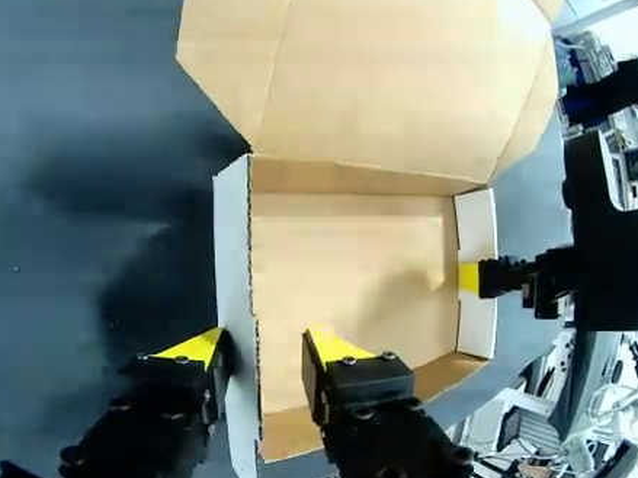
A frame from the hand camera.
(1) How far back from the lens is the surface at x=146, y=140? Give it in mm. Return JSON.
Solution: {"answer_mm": 138}
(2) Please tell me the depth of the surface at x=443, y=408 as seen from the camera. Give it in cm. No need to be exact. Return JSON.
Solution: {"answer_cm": 25}
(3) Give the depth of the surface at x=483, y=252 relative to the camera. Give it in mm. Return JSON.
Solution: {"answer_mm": 218}
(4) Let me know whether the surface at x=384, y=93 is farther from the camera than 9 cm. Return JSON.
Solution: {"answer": true}
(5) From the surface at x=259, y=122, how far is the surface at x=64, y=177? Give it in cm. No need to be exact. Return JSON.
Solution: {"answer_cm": 11}
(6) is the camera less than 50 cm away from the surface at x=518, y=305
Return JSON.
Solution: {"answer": true}
